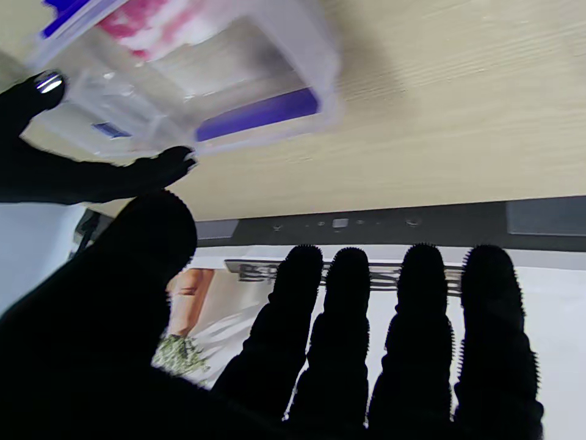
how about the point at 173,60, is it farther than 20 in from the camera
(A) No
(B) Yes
(A)
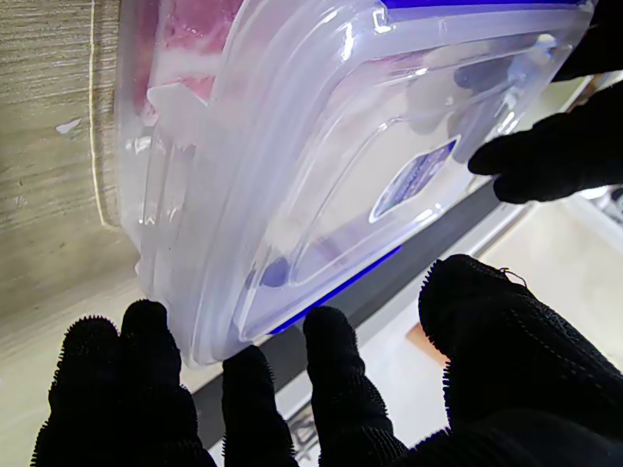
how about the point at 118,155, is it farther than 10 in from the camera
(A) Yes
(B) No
(B)
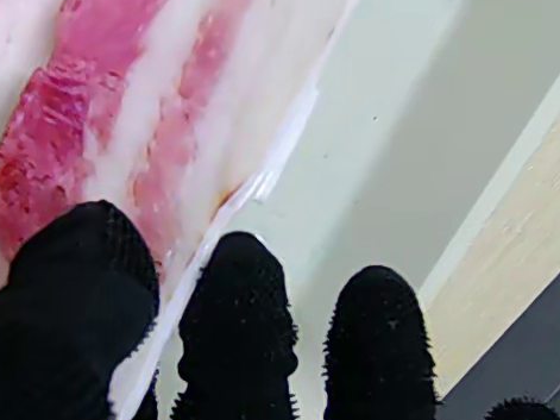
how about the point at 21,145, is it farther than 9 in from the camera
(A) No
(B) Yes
(A)
